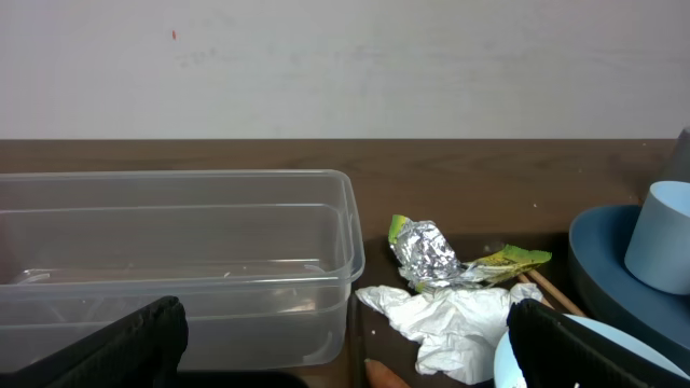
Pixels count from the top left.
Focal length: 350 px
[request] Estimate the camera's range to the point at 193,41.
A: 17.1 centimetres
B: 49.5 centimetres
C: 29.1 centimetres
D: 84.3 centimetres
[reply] B
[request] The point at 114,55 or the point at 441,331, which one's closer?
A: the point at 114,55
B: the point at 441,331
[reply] B
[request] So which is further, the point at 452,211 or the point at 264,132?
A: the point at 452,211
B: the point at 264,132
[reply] B
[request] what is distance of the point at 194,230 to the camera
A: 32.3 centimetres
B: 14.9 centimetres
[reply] A
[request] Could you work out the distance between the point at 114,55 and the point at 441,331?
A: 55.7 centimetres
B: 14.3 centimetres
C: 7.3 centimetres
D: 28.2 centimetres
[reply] A
